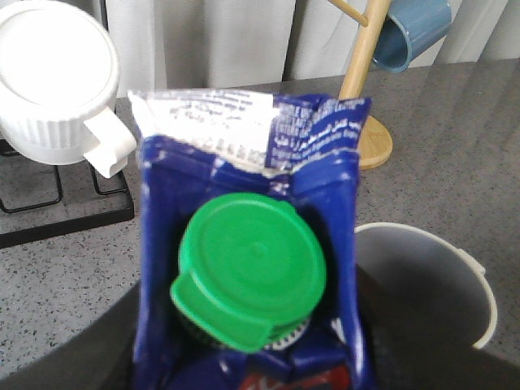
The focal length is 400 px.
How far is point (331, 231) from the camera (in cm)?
8.9
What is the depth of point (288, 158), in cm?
9.8
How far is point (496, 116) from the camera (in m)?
0.568
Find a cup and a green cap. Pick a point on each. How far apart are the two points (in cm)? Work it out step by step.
Cup: pixel (58, 57), depth ≈ 23.4 cm
Green cap: pixel (249, 282), depth ≈ 8.0 cm
Difference across the image ≈ 14.7 cm
Depth difference = 23.4 - 8.0 = 15.4 cm
Total distance = √(difference across the image² + depth difference²) = √(14.7² + 15.4²) = 21.3 cm
